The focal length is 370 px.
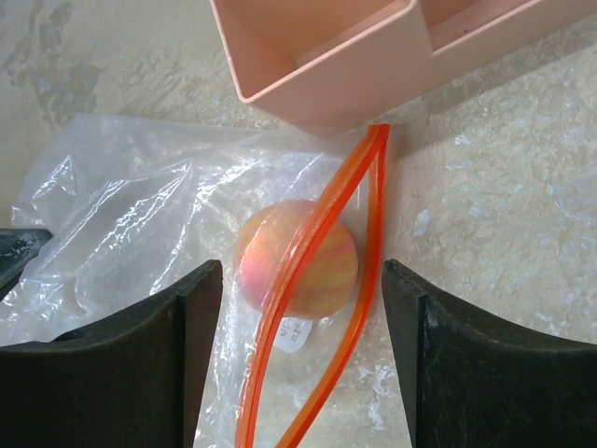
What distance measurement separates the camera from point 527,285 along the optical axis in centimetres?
19.5

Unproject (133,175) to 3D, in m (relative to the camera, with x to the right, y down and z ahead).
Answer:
(-0.152, -0.047, 0.324)

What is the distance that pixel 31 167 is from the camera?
0.394m

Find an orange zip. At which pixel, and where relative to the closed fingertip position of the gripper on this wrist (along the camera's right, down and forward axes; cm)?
(366, 271), offset (3.9, 1.0, 7.8)

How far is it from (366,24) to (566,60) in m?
0.113

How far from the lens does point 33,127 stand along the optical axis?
0.392m

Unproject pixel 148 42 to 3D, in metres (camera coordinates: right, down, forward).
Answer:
(-0.136, -0.162, 0.315)

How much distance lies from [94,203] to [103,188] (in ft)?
0.056

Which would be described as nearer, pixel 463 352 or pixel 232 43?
pixel 463 352

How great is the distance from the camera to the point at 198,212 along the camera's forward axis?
11.52 inches

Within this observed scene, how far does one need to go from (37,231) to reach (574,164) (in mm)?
329

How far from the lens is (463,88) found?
0.679 ft

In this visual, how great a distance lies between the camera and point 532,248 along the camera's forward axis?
194mm

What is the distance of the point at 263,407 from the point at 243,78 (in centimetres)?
22.4

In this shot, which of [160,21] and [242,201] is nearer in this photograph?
[242,201]

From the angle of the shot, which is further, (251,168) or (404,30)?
(251,168)

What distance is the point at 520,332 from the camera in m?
0.077

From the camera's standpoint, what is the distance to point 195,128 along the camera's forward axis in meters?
0.293
